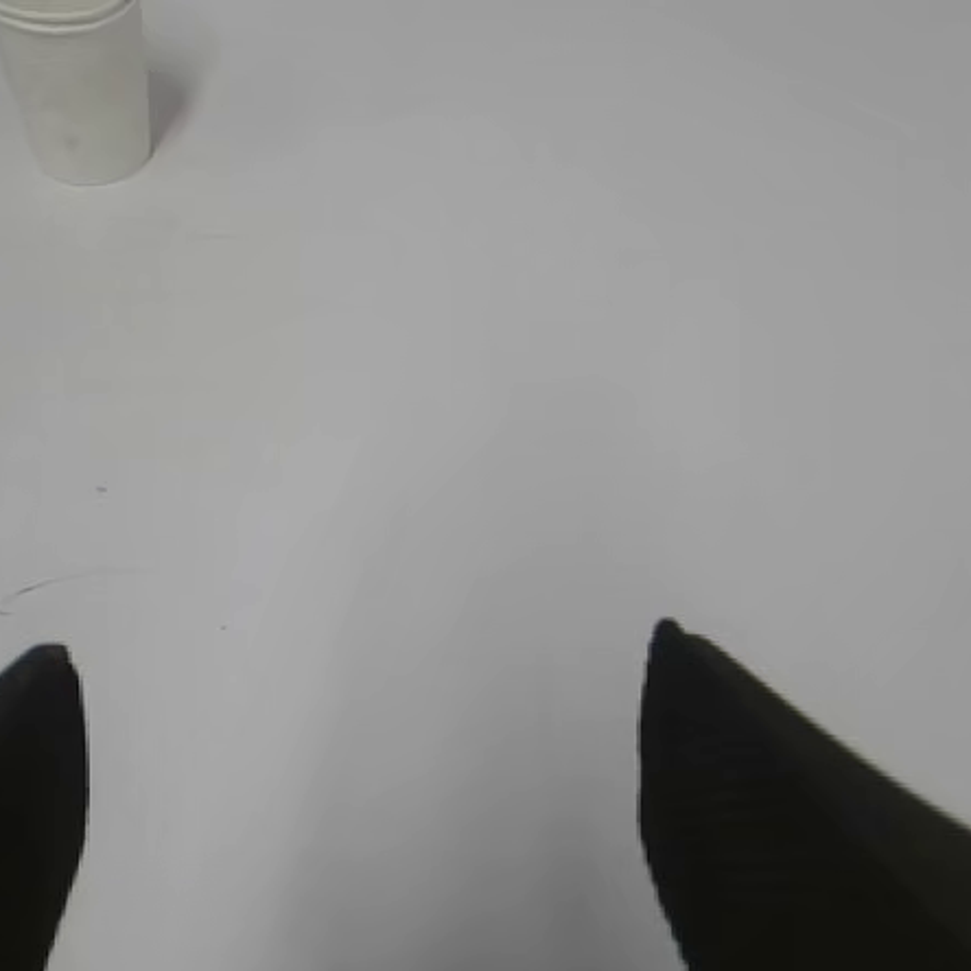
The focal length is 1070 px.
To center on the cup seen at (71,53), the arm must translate left.
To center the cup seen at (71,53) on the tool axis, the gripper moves 11.4 centimetres to the left and 5.1 centimetres up.
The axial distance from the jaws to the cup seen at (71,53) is 38.8 centimetres.
